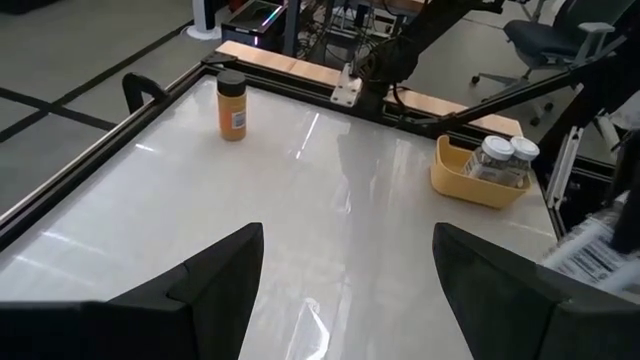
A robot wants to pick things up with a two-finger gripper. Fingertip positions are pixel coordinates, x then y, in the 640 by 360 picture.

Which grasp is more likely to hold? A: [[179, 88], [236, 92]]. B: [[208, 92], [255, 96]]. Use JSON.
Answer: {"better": "B", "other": "finger_hits_object"}

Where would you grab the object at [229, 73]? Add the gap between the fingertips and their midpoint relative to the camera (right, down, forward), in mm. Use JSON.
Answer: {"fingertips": [[211, 93], [252, 94]], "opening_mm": 65, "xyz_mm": [-148, -146, 532]}

